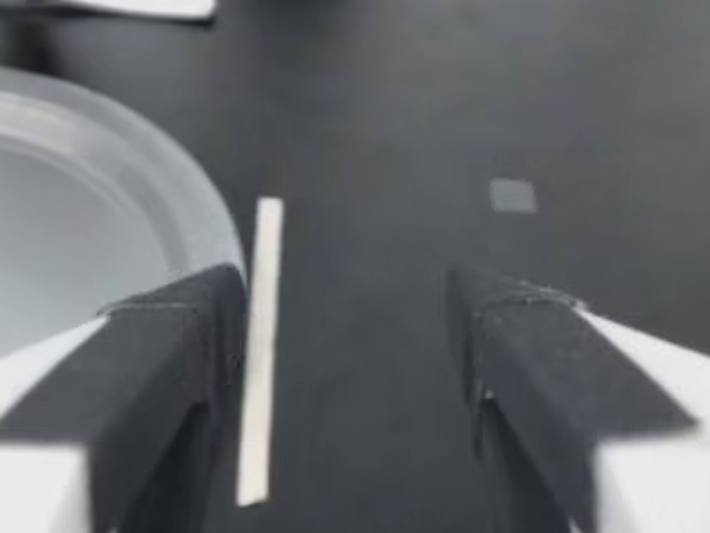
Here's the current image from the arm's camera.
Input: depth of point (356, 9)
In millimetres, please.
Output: About 564 millimetres from the camera.
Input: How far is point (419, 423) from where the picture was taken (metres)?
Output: Around 0.406 metres.
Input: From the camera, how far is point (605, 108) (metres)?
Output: The depth is 0.530 metres.
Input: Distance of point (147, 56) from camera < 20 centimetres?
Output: no
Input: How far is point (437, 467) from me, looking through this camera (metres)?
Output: Depth: 0.395 metres.
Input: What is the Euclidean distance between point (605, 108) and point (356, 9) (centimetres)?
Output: I'd say 13.2 centimetres.
